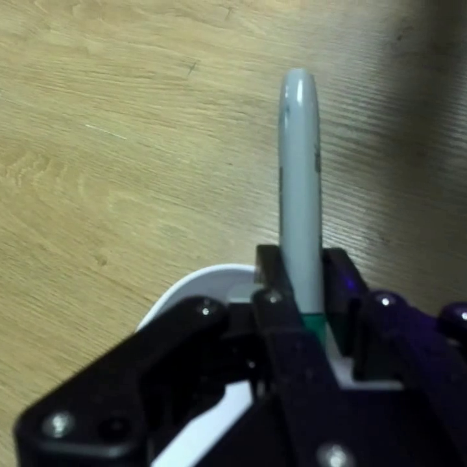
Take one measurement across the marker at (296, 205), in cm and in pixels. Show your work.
Physical span ≈ 1.4 cm
Opposite edges: (279, 206), (320, 205)
Apparent span = √((320 − 279)² + (206 − 205)²) = 41 px
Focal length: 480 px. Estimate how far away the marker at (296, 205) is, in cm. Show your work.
Depth = focal length × physical span / apparent span = 480 × 1.4 / 41 = 16.4 cm
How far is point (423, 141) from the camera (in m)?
0.321
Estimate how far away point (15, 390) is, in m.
0.315
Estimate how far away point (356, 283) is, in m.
0.140
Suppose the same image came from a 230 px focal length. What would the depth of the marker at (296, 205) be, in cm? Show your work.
Depth = focal length × physical span / apparent span = 230 × 1.4 / 41 = 7.9 cm
